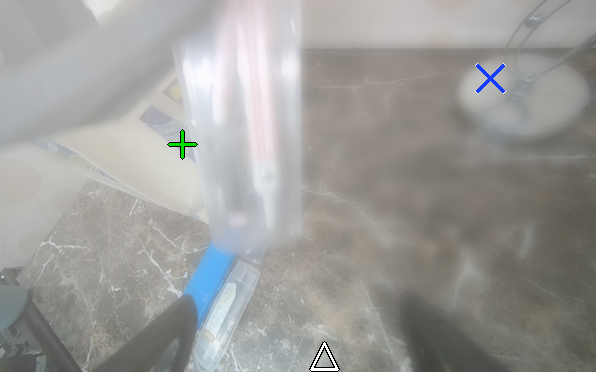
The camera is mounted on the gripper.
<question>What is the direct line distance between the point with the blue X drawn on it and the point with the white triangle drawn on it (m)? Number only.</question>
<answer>0.44</answer>
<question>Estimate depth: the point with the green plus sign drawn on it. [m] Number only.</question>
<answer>0.27</answer>
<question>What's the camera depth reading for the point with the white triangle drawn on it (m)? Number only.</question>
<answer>0.25</answer>
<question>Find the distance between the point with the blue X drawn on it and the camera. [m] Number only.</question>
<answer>0.32</answer>
